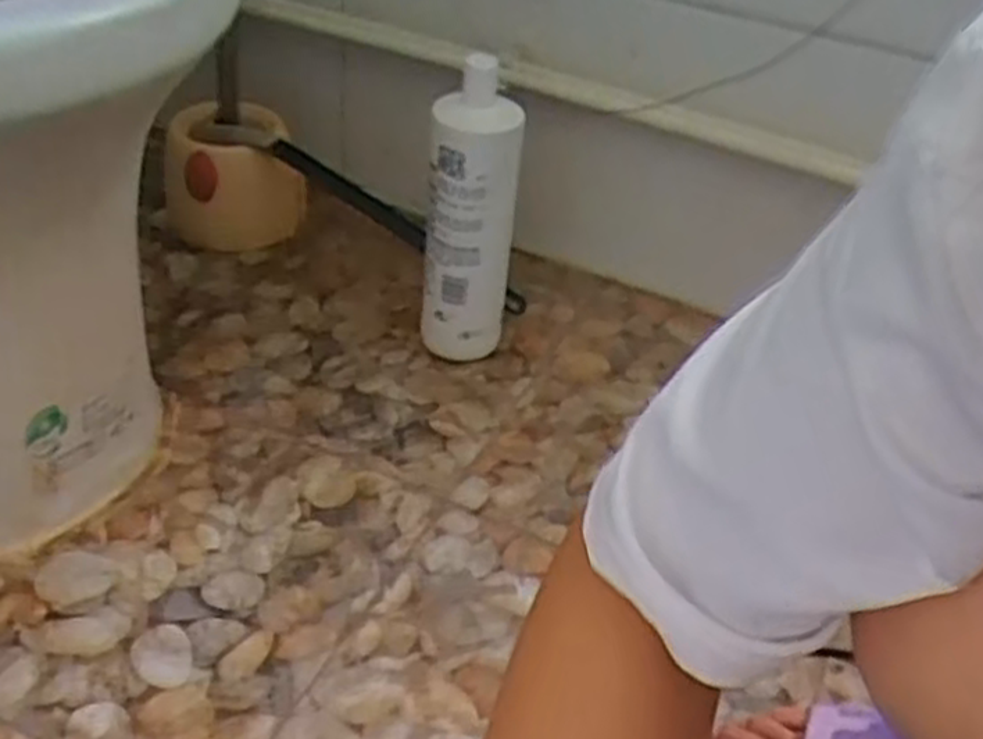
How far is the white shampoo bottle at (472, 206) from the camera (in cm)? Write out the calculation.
Edges: (482, 53), (462, 361)
True size: about 26.9 cm
Size in pixels = sqrt((482 - 462)^2 + (361 - 53)^2) = 309 px
Focal length: about 1020 px
Distance from the camera = focal length * true size / size in pixels = 1020 * 26.9 / 309 = 88.8 cm
